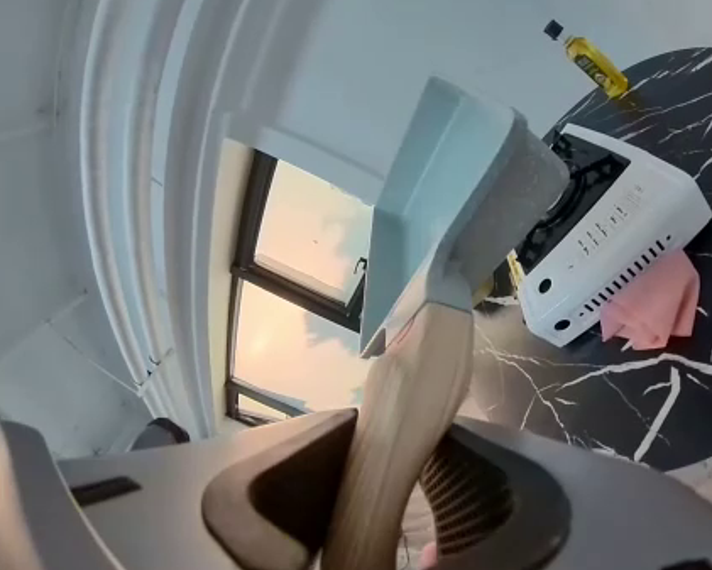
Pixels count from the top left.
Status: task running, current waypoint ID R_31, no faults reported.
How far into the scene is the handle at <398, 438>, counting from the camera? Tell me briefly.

0.074 metres.

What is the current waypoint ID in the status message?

R_31

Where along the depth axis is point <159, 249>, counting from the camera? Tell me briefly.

Depth: 1.311 metres.

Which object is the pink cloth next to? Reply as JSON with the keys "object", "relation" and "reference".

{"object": "pink cloth", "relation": "next to", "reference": "white stove"}

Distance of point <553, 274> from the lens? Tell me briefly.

About 0.277 metres from the camera.

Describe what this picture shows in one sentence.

A gripper holds a light-coloured pan by its handle near a black marble-patterned table with a white stove, a pink cloth and a bottle of yellow liquid, with a window and pale curtains nearby.

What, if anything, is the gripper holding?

The gripper is holding the wooden-looking handle of a pan.

